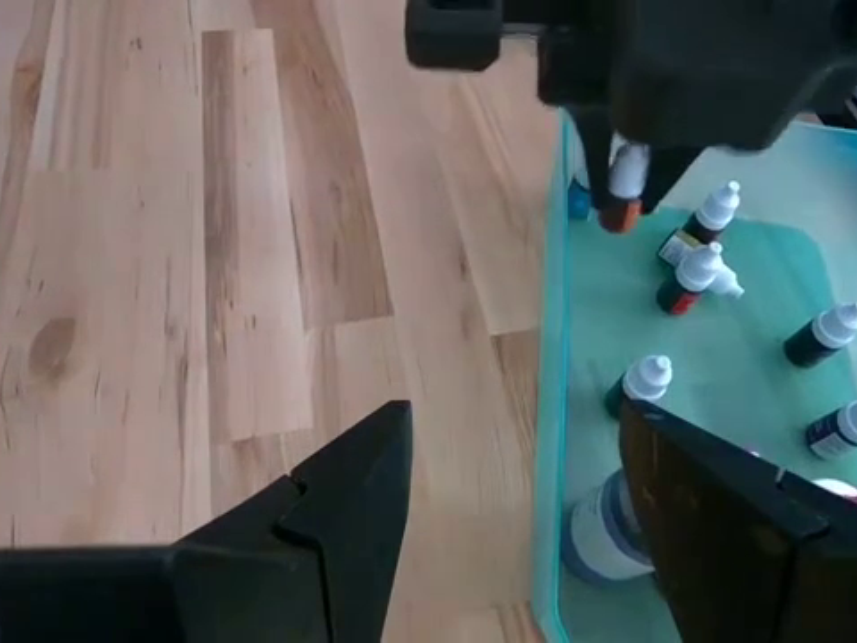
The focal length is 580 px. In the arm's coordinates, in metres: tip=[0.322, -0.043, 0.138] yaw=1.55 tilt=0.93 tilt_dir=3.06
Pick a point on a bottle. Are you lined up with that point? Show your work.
Bottle: pixel (829, 331)
Going straight down, the gripper lands at: (466, 566)
Error right in the picture ~ 0.171 m
Error up in the picture ~ 0.102 m
Picture right, in the arm's axes = (cos(yaw), sin(yaw)) = (cos(1.55), sin(1.55)) = (0.021, 1.000)
Picture up, in the arm's axes = (-sin(yaw), cos(yaw)) = (-1.000, 0.021)
Move = error right * picture right + error up * picture up = 0.171 * (0.021, 1.000) + 0.102 * (-1.000, 0.021) = (-0.098, 0.173) m
Target = tip + move = (0.322, -0.043) + (-0.098, 0.173) = (0.224, 0.130) m
Distance to move = sqrt((-0.098)**2 + 0.173**2) = 0.199 m
Lined up (within 0.02 m)? 0.199 >= 0.02, so no
